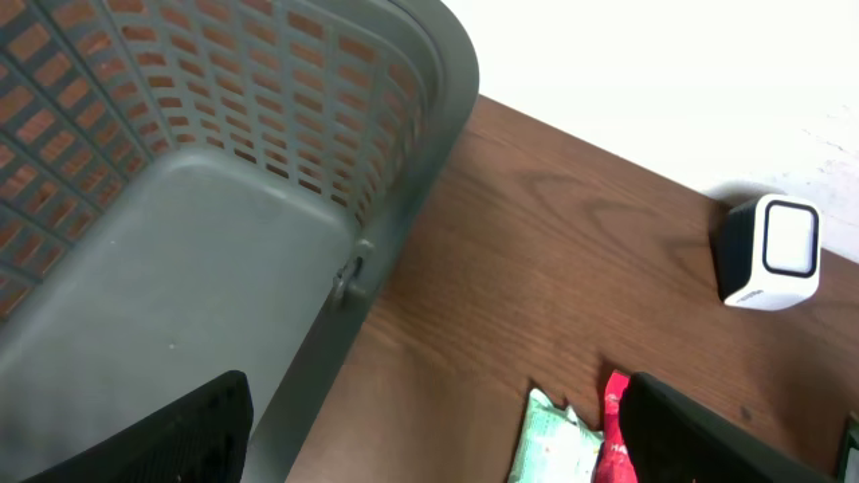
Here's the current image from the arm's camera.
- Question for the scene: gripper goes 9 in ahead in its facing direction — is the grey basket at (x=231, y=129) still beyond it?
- Yes
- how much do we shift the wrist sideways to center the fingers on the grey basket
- 7.6 in left
